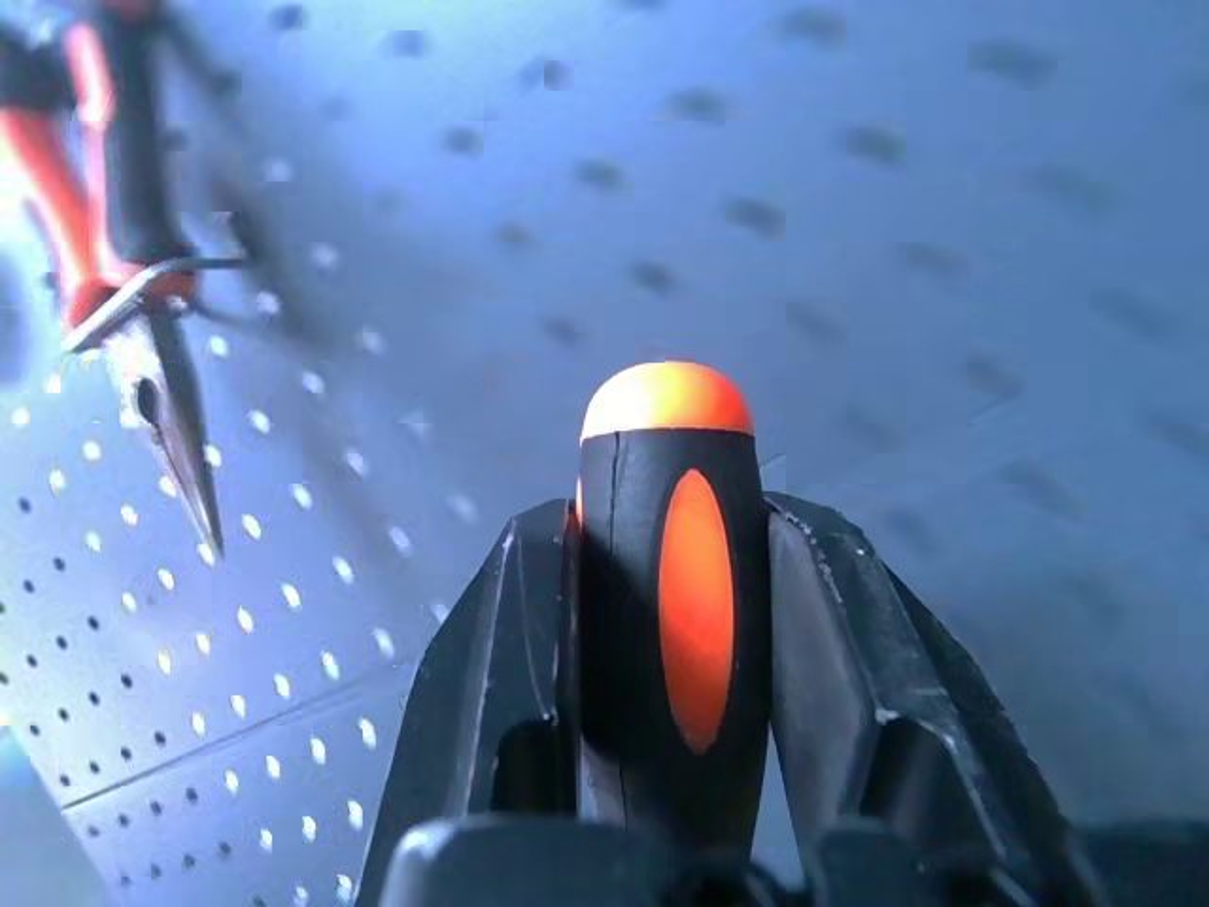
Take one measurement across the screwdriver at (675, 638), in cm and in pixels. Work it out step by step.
True span ≈ 5.4 cm
Edge pixels: (668, 363), (681, 841)
Apparent span = √((681 − 668)² + (841 − 363)²) = 478 px
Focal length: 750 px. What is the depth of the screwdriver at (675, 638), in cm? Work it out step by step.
Distance = focal length × true span ÷ apparent span = 750 × 5.4 ÷ 478 = 8.5 cm
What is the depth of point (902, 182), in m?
0.127
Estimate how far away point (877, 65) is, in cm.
12.5
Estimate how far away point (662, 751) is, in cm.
8.1
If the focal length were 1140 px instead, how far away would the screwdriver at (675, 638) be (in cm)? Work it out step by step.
Distance = focal length × true span ÷ apparent span = 1140 × 5.4 ÷ 478 = 12.9 cm
